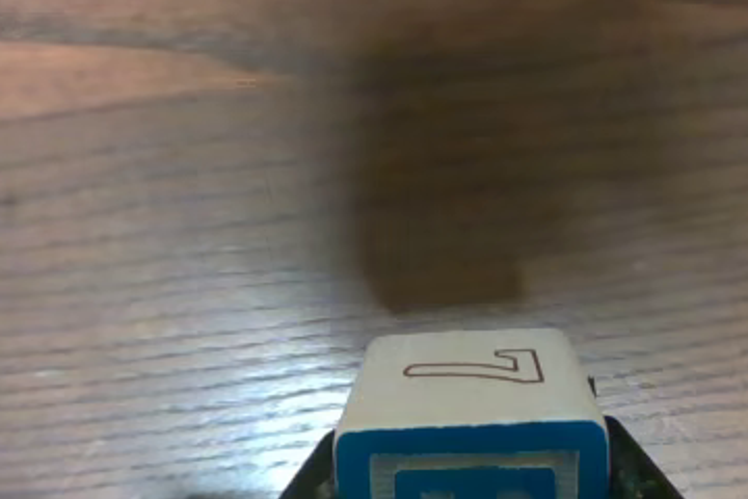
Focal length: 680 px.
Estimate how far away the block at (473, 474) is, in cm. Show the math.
Physical size ~ 3.1 cm
Edges: (335, 477), (607, 473)
Size in the image = sqrt((607 - 335)**2 + (477 - 473)**2) = 272 px
Depth = focal length * physical size / size in the image = 680 * 3.1 / 272 = 7.8 cm
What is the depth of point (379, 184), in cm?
13.4
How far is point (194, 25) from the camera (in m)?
0.13
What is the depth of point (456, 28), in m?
0.13
